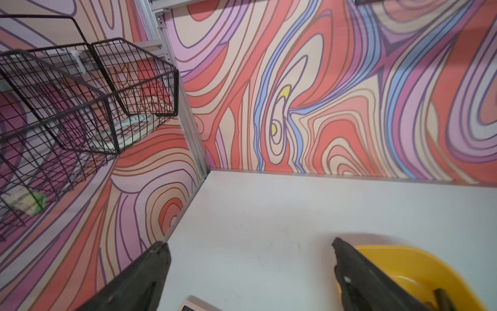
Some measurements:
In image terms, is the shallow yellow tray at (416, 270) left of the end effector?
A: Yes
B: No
B
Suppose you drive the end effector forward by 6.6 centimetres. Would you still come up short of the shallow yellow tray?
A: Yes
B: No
A
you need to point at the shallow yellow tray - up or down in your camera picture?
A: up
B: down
B
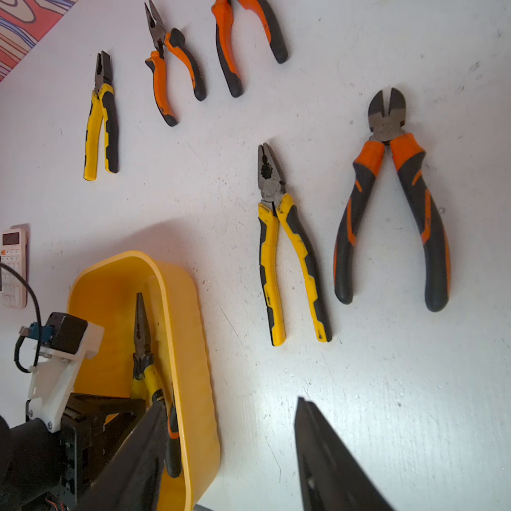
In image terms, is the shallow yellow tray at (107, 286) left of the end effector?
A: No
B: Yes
B
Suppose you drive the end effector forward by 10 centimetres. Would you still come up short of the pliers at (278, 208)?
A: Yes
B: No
A
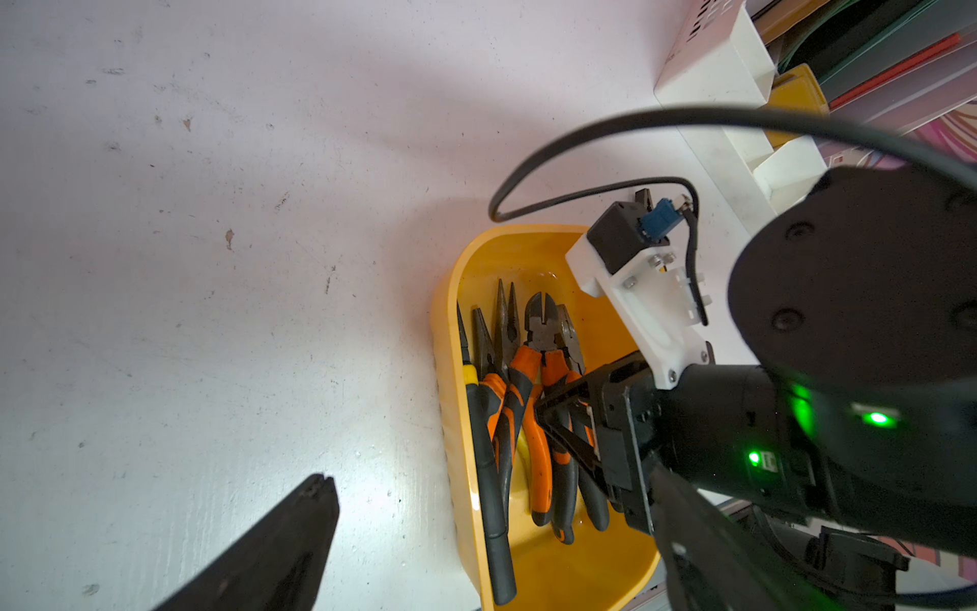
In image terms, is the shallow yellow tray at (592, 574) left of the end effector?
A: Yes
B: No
B
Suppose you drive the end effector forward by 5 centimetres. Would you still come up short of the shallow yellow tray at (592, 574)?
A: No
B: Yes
B
